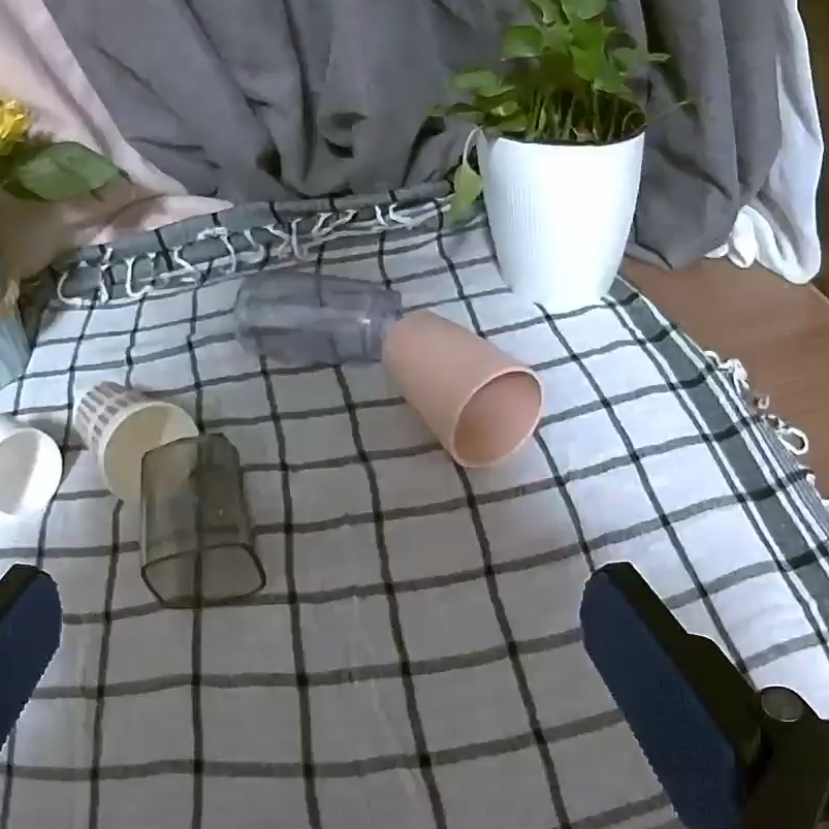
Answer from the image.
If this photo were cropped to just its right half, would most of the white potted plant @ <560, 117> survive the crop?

yes

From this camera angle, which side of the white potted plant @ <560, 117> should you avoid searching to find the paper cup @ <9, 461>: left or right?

right

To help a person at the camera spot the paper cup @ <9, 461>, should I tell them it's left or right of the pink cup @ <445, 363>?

left

